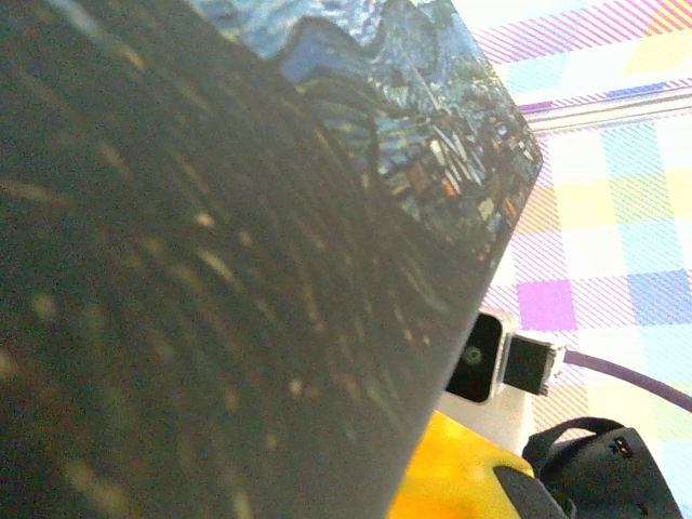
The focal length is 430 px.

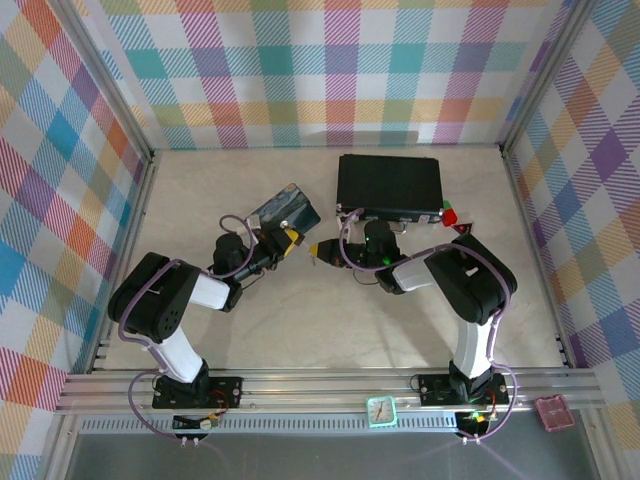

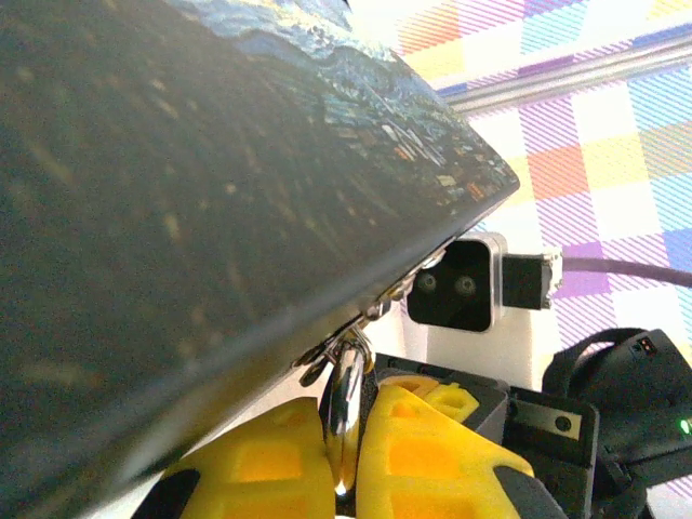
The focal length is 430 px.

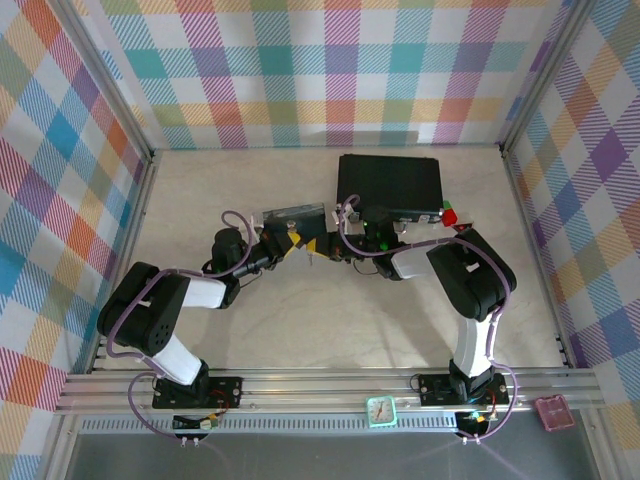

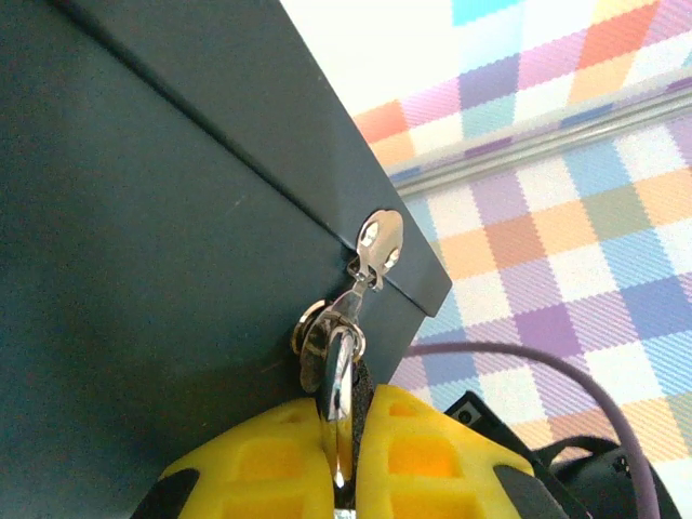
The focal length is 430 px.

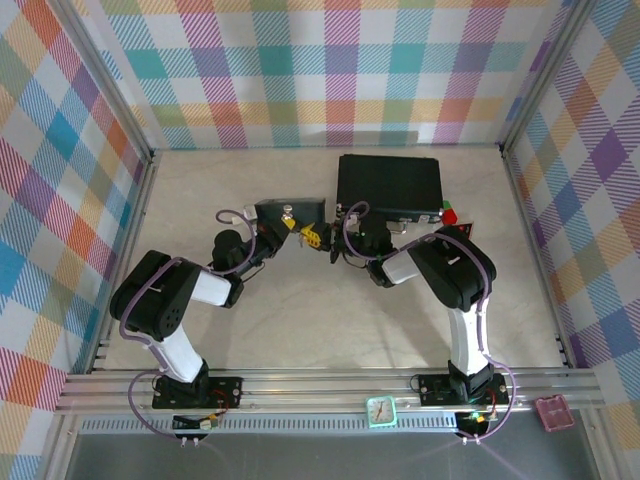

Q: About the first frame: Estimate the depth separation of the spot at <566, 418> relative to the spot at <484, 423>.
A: 504 mm, approximately.
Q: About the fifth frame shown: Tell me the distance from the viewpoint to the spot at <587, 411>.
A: Around 683 mm.
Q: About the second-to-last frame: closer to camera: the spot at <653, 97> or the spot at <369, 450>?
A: The spot at <369, 450> is closest.
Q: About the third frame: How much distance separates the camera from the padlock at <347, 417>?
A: Depth: 73 mm.
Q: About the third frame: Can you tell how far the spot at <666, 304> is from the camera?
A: I'd estimate 665 mm.
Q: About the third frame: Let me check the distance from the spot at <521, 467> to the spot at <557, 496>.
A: Straight line: 125 mm.
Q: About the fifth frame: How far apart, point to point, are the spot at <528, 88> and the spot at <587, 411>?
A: ~526 mm
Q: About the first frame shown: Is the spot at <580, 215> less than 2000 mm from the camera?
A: yes
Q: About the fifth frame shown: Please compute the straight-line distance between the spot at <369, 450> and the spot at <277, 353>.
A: Around 32 mm.
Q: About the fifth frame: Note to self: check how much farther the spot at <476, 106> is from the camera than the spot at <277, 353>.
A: Roughly 585 mm.
